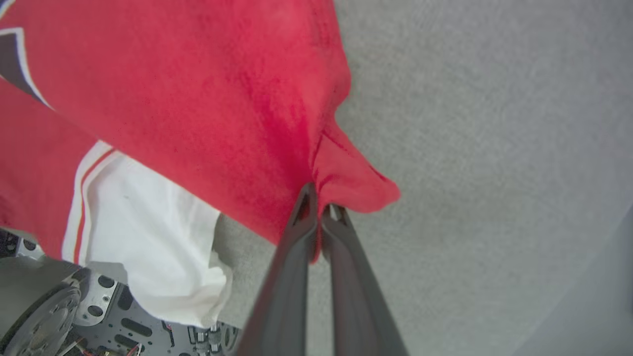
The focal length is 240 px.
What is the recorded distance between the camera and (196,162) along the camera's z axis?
0.140m

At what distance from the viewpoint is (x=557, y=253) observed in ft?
0.623

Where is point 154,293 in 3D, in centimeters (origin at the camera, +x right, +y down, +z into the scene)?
(-11.1, 8.4, 16.2)

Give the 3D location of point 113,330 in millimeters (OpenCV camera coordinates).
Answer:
(-393, 309, 450)

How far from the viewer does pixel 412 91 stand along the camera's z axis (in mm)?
147

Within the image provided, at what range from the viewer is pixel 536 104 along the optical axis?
15.7 centimetres

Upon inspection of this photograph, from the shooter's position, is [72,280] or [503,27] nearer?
[503,27]

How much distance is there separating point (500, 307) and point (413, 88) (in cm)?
20.3

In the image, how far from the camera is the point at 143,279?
16.1 centimetres

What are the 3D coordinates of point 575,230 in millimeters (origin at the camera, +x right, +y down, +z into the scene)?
(214, 47, 186)

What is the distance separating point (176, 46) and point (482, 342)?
0.331m

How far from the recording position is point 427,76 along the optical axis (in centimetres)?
14.6

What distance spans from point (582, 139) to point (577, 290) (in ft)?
0.473

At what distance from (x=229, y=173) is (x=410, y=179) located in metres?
0.116

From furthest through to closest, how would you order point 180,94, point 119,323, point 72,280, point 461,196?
1. point 119,323
2. point 72,280
3. point 461,196
4. point 180,94

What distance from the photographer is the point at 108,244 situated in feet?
0.529

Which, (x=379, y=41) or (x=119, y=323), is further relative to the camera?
(x=119, y=323)

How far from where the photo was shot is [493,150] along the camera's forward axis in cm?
16.1

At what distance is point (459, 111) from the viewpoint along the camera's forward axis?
0.153 meters

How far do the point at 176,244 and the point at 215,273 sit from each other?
3.2cm

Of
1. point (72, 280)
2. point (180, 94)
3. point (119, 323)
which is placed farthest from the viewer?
point (119, 323)

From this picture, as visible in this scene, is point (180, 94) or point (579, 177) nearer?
point (180, 94)

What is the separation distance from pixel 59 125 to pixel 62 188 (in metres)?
0.041
